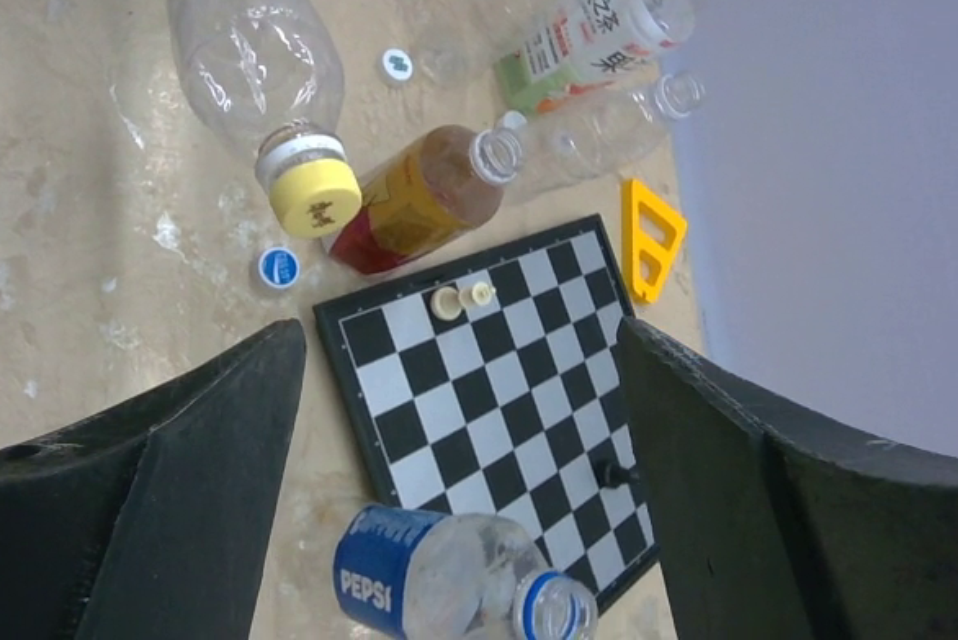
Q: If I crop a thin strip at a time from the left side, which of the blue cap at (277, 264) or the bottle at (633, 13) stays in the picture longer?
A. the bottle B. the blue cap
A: A. the bottle
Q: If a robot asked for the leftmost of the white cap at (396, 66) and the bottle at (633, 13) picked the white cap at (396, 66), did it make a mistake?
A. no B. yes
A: A. no
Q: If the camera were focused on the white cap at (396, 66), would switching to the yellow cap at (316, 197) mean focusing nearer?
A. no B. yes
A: B. yes
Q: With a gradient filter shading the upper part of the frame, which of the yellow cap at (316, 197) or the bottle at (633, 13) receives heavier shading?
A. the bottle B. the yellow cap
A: A. the bottle
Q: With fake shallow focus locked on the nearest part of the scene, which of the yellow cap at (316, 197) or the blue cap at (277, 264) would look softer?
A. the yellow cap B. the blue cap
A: B. the blue cap
